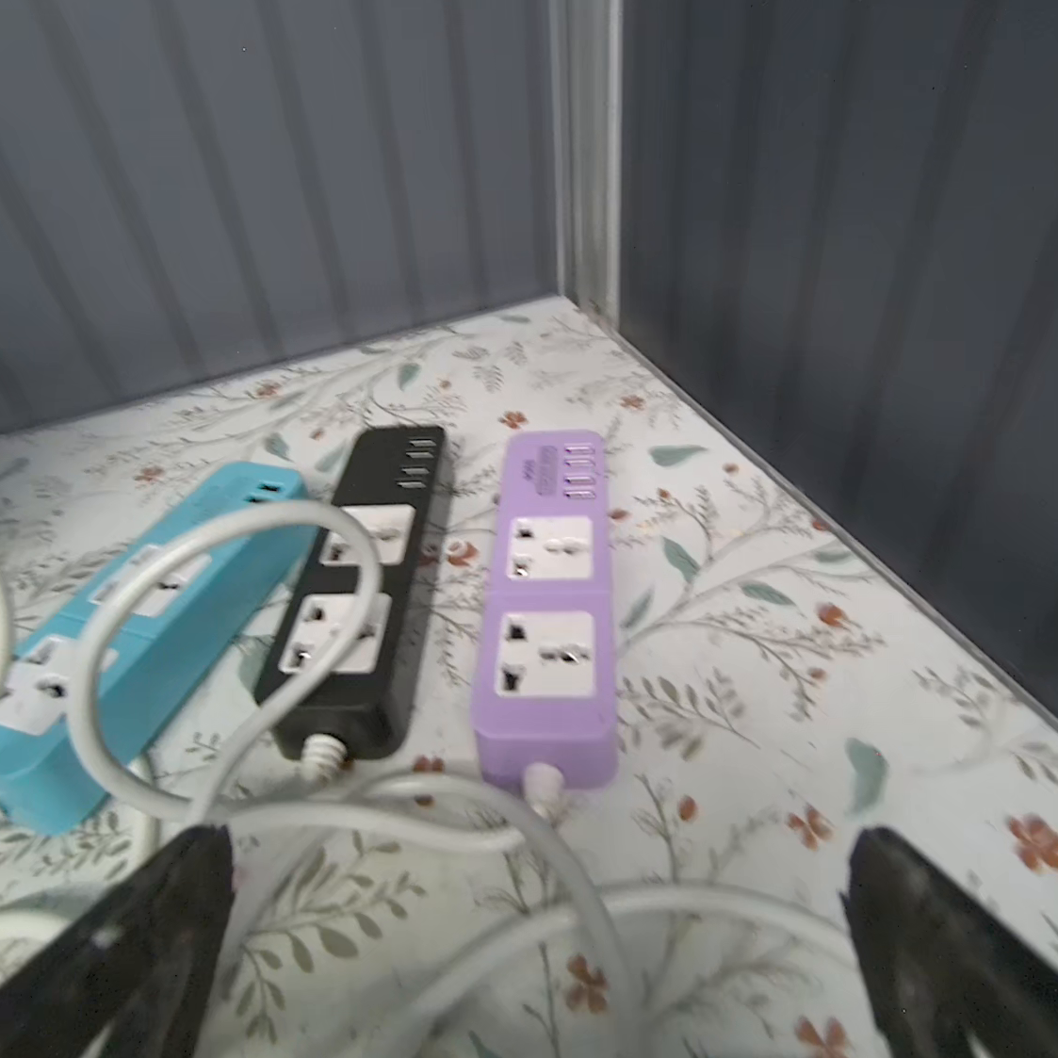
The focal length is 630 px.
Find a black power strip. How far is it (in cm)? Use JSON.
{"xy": [361, 705], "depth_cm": 21.5}
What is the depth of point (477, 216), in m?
0.485
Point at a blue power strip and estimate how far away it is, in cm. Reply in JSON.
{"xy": [22, 763], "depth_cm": 19.4}
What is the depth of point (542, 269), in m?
0.532
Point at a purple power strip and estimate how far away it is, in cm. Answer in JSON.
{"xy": [544, 689], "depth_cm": 21.2}
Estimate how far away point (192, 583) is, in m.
0.252
